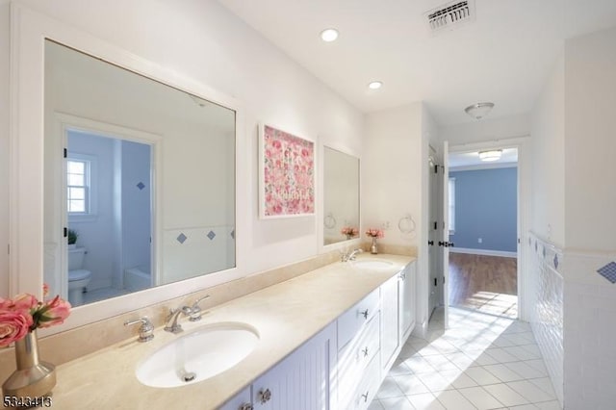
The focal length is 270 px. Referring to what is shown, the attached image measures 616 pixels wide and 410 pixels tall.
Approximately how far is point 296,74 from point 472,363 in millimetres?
2691

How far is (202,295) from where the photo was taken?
4.25ft

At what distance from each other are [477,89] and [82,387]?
3.14m

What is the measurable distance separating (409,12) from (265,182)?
123 centimetres

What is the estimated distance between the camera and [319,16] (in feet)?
4.92

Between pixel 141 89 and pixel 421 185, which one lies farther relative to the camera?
pixel 421 185

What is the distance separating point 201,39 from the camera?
4.29ft

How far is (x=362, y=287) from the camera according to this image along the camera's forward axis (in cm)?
169

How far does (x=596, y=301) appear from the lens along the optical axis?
5.31ft

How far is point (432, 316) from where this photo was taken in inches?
128

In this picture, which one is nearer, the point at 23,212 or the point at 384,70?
the point at 23,212

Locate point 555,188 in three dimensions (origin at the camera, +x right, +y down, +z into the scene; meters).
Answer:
(1.75, -0.12, 1.91)

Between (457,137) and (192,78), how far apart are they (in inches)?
129

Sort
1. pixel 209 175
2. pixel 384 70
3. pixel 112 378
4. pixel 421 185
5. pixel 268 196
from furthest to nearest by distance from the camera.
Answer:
pixel 421 185
pixel 384 70
pixel 268 196
pixel 209 175
pixel 112 378

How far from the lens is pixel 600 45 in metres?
1.62

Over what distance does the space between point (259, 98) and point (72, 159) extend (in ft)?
3.30

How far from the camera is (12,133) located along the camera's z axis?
2.59 ft

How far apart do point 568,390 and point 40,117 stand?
117 inches

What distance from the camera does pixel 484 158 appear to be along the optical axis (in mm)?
4859

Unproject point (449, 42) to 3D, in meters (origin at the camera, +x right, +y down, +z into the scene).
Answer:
(0.90, -1.03, 1.72)

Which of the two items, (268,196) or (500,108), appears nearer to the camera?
(268,196)

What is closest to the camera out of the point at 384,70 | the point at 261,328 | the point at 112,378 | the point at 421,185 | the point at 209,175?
the point at 112,378

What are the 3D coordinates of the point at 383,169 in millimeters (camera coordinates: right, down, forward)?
(804, -374, 2887)
